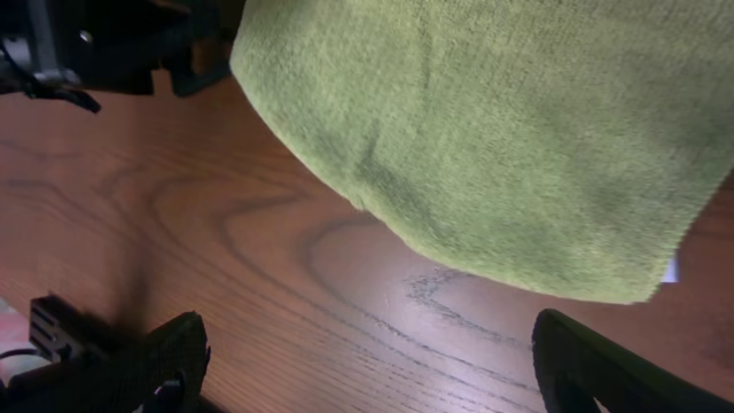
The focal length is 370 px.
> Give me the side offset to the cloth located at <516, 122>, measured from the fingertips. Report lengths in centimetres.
right 7.9 centimetres
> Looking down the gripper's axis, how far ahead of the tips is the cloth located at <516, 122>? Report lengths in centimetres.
roughly 12.1 centimetres
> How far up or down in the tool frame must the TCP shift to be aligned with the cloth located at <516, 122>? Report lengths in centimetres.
up 3.0 centimetres
